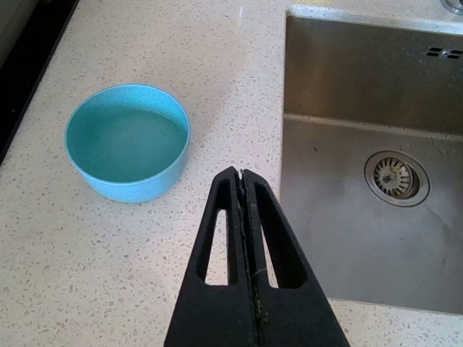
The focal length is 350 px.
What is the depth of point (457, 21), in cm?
41.5
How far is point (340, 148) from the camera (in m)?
0.613
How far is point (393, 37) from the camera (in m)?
0.426
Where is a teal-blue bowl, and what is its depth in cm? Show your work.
Location: (128, 142)
Edge pixels: (64, 143), (189, 143)
Apparent size = 189 - 64 = 125 px
Actual size ≈ 12.4 cm
Depth = focal length · actual size / apparent size = 350 · 12.4 / 125 = 34.7 cm
